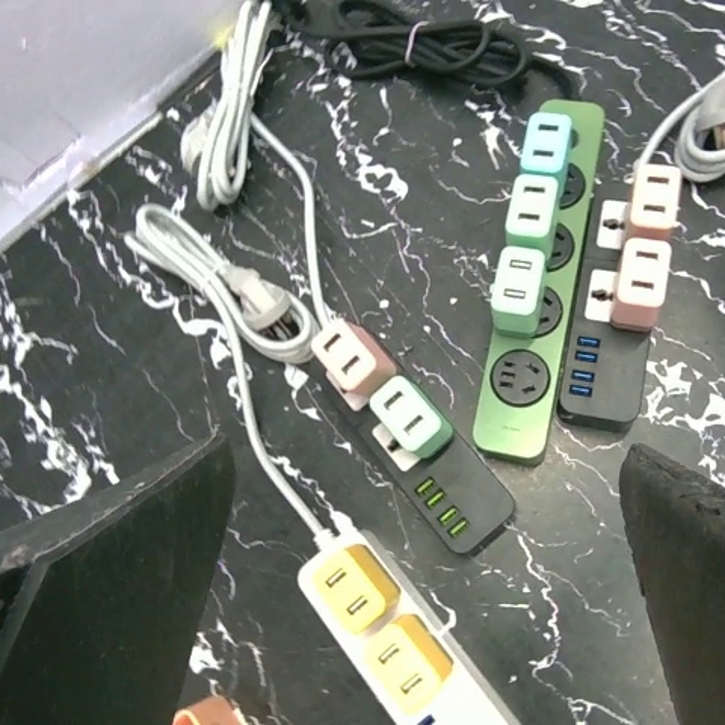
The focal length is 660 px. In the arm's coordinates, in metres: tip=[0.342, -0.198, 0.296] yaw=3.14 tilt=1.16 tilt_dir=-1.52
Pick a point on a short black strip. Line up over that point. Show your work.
Short black strip: pixel (450, 488)
Going straight down, the gripper lands at: (481, 513)
Gap right in the picture ≈ -0.019 m
Gap up in the picture ≈ 0.015 m
Picture right, in the arm's axes = (cos(yaw), sin(yaw)) = (cos(3.14), sin(3.14)) = (-1.000, 0.002)
Picture up, in the arm's axes = (-sin(yaw), cos(yaw)) = (-0.002, -1.000)
Move = gap right × picture right + gap up × picture up = -0.019 × (-1.000, 0.002) + 0.015 × (-0.002, -1.000) = (0.019, -0.015) m
New position = tip + move = (0.342, -0.198) + (0.019, -0.015) = (0.361, -0.213) m
Distance to move = √(0.019² + (-0.015)²) = 0.024 m
Already lined up (within 0.02 m)? 0.024 ≥ 0.02, so no
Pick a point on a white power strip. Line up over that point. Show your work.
White power strip: pixel (465, 698)
Going straight down, the gripper lands at: (481, 513)
Gap right in the picture ≈ -0.012 m
Gap up in the picture ≈ -0.102 m
Picture right, in the arm's axes = (cos(yaw), sin(yaw)) = (cos(3.14), sin(3.14)) = (-1.000, 0.002)
Picture up, in the arm's axes = (-sin(yaw), cos(yaw)) = (-0.002, -1.000)
Move = gap right × picture right + gap up × picture up = -0.012 × (-1.000, 0.002) + (-0.102) × (-0.002, -1.000) = (0.012, 0.102) m
New position = tip + move = (0.342, -0.198) + (0.012, 0.102) = (0.354, -0.096) m
Distance to move = √(0.012² + 0.102²) = 0.103 m
Already lined up (within 0.02 m)? 0.103 ≥ 0.02, so no
